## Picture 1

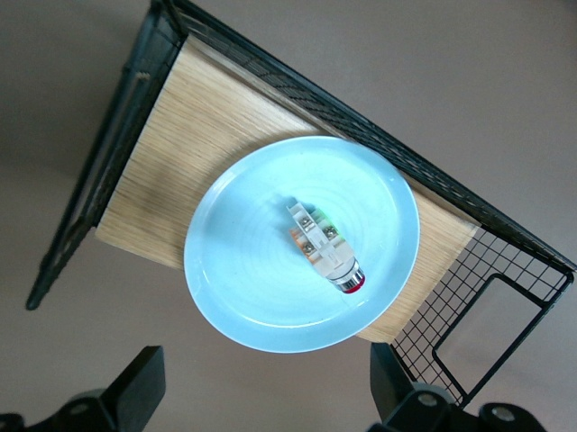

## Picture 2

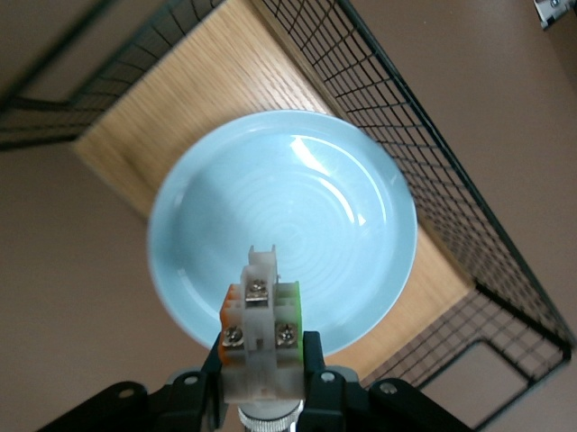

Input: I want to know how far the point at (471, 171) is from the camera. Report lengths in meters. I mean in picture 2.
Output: 0.435 m.
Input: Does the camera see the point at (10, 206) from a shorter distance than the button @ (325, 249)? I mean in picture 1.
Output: No.
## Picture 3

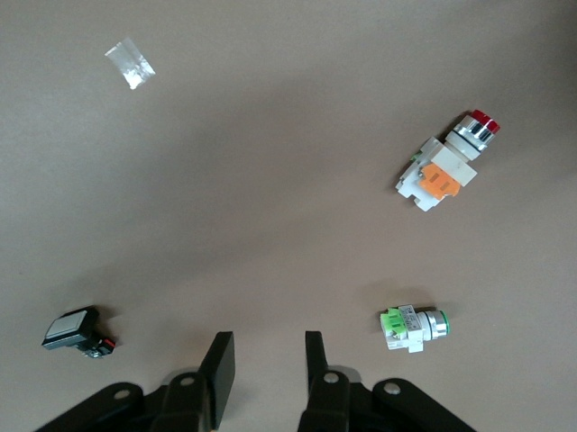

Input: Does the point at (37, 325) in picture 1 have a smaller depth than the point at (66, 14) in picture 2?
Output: No.
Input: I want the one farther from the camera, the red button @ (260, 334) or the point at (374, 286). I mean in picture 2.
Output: The point at (374, 286).
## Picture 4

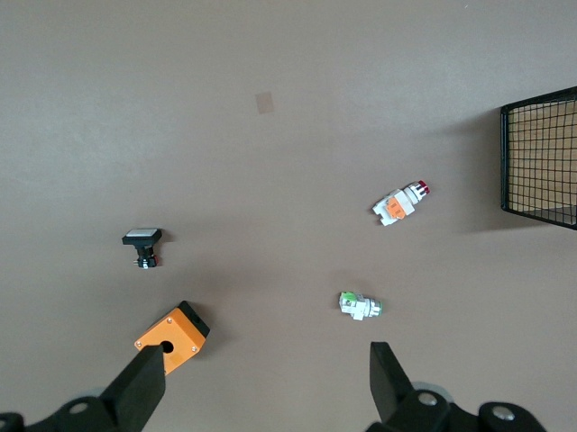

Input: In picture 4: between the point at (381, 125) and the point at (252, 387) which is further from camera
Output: The point at (252, 387).
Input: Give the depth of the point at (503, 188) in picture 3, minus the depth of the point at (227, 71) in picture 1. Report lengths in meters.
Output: 0.074 m.
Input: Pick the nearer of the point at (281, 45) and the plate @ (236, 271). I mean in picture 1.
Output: The plate @ (236, 271).
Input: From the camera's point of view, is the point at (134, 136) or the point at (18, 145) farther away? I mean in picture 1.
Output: The point at (18, 145).
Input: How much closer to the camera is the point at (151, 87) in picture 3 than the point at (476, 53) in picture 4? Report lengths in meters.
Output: 0.230 m.
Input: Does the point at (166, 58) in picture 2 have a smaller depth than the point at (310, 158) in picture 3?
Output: Yes.
